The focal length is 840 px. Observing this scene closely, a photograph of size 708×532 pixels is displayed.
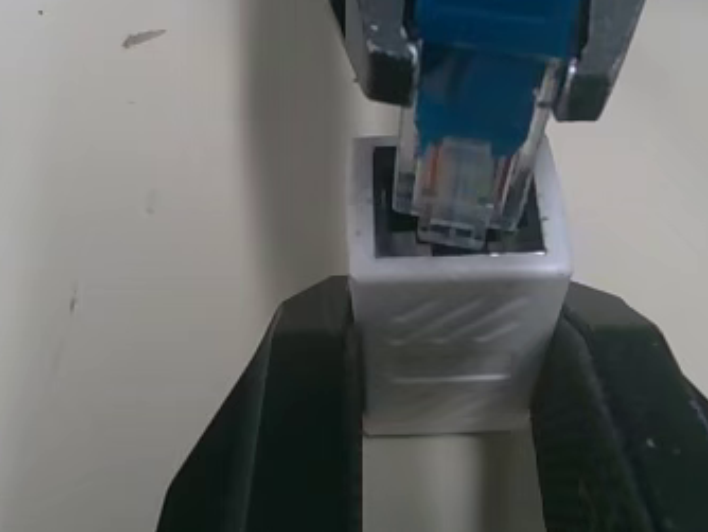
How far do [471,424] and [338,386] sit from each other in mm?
27

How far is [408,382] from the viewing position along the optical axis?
89 mm

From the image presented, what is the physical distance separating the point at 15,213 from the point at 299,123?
0.136 ft

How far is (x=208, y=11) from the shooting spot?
5.30 inches

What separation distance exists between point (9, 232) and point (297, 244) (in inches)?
1.54

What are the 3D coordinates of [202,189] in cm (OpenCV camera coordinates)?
(-2.1, -1.1, 11.8)

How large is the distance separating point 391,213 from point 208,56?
2.46 inches

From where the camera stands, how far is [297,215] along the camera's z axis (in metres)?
0.12

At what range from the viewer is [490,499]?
9.7 centimetres

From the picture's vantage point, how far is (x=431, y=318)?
8.1 cm

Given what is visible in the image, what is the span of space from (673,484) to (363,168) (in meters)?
0.04

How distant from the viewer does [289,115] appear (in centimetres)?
12.4

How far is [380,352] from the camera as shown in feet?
0.28

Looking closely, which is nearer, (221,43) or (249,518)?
(249,518)

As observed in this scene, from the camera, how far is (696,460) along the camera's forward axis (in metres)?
0.07

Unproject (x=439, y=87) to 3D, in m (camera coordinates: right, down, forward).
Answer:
(0.007, -0.015, 0.068)

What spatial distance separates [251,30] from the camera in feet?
0.43

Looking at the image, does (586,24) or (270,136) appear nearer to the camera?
(586,24)

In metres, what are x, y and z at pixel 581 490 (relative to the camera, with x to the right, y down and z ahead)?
(0.020, 0.020, 0.074)

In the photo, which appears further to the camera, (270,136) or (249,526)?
(270,136)
